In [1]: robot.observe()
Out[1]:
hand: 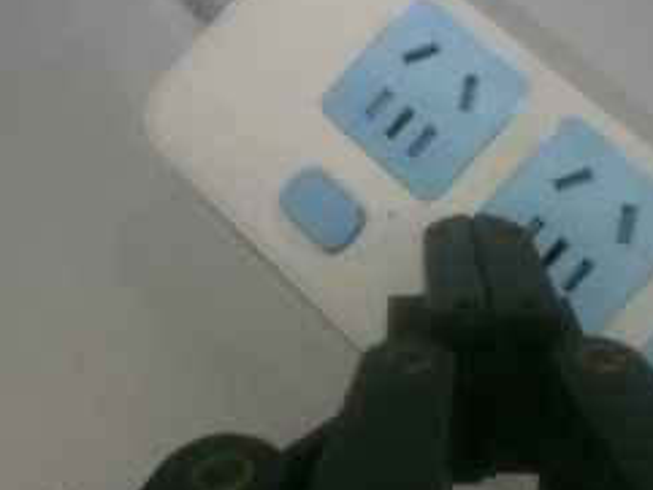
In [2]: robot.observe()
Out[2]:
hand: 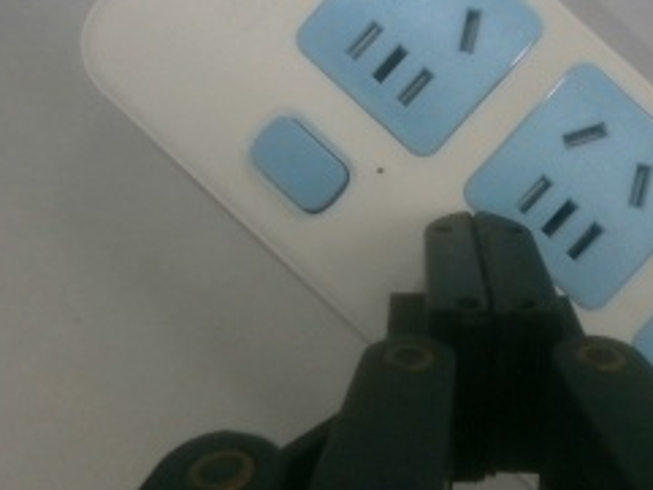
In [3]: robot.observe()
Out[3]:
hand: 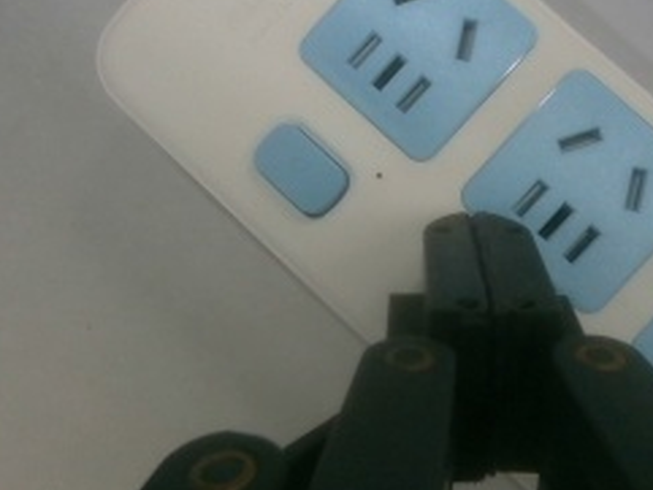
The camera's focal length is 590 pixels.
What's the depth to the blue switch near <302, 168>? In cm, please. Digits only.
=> 11
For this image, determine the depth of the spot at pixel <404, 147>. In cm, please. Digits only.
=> 11
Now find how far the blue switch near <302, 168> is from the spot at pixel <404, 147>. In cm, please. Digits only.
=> 2
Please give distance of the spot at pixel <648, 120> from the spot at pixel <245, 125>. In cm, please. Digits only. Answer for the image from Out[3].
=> 8
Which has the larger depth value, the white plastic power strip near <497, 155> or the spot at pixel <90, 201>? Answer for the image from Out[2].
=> spot at pixel <90, 201>
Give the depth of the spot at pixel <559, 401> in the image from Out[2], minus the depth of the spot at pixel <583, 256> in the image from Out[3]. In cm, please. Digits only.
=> -4
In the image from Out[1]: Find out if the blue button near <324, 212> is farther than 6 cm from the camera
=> Yes
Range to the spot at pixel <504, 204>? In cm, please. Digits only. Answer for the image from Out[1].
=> 12
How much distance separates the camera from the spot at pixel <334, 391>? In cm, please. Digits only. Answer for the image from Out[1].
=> 16
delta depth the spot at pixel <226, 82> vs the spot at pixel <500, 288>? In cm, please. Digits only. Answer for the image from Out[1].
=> 6
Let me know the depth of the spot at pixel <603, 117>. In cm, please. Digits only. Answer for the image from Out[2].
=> 10
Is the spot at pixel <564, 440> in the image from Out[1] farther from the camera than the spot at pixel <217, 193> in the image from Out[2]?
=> No
